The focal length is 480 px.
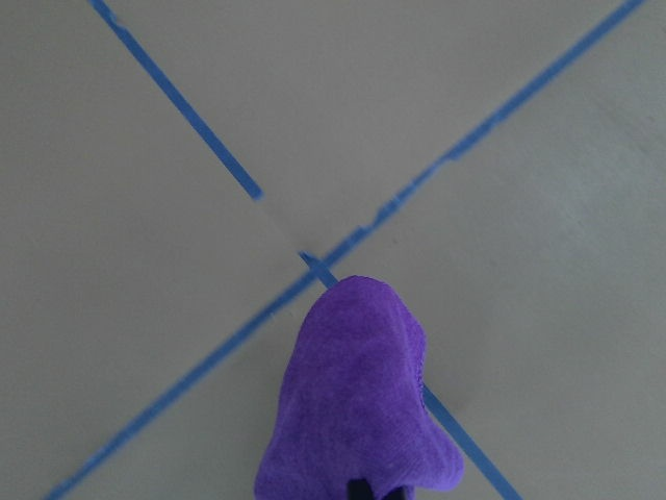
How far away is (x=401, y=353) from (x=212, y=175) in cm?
23.5

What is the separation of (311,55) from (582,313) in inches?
11.34

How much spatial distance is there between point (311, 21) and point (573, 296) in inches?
11.72

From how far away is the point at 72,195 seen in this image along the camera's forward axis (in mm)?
390

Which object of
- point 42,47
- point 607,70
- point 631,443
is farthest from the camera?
point 42,47

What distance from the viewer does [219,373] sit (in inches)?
14.31

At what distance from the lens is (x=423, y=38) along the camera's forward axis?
38.6 centimetres

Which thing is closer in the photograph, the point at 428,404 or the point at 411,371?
the point at 411,371

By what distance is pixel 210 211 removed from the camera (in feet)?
1.247

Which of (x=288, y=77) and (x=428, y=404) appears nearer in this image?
(x=428, y=404)

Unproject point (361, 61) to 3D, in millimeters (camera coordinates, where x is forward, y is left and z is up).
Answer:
(388, -22, 150)

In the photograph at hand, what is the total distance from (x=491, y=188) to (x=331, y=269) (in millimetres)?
137

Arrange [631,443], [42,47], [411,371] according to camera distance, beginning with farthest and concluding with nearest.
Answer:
[42,47] → [631,443] → [411,371]

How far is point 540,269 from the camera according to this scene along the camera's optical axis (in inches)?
14.06

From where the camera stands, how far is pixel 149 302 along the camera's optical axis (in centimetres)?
37.4

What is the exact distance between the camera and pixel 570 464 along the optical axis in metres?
0.339

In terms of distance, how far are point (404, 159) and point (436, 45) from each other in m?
0.098

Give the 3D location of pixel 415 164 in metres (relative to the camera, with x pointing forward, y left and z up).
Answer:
(0.373, -0.063, 0.065)

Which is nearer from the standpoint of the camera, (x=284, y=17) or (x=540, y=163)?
(x=540, y=163)

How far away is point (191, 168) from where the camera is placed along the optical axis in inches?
15.19

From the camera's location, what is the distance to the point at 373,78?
385mm

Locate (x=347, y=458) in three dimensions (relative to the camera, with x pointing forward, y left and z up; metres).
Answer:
(0.174, -0.005, -0.076)

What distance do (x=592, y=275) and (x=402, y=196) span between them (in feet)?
0.496
